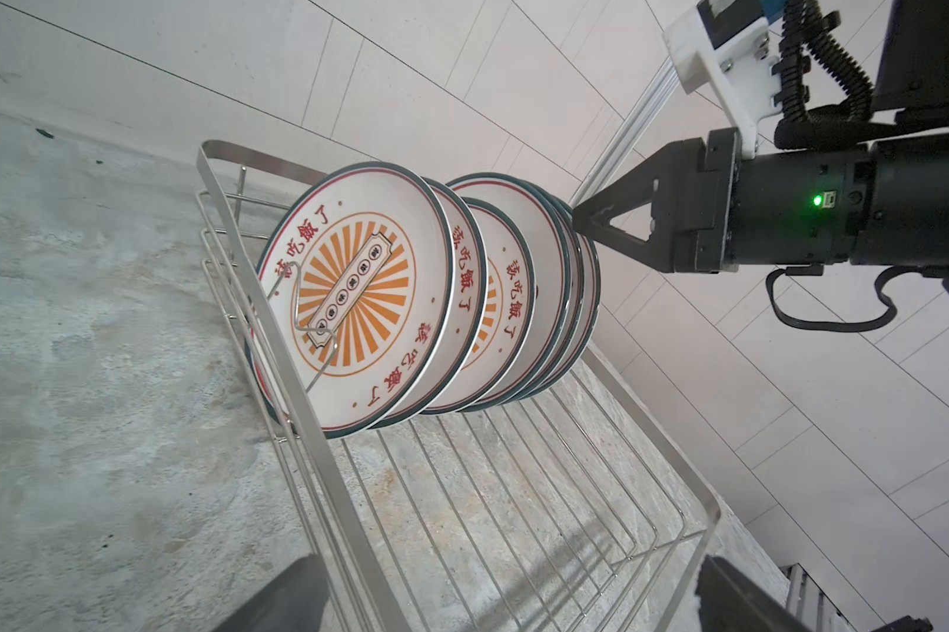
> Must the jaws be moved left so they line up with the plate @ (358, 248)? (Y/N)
Y
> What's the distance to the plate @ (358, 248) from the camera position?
28.3 cm
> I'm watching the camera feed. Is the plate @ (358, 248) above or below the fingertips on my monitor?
above
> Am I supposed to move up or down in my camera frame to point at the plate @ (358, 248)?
up
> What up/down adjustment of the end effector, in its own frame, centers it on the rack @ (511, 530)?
down by 19.9 cm
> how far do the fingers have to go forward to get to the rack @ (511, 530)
18.2 cm
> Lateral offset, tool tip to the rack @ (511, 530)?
right by 0.5 cm
